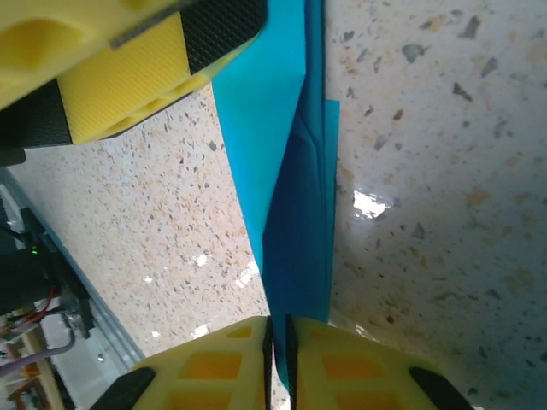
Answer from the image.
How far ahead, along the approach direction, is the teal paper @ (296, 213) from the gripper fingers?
1.4 centimeters
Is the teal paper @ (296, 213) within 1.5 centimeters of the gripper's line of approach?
no
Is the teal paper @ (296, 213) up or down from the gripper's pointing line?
up
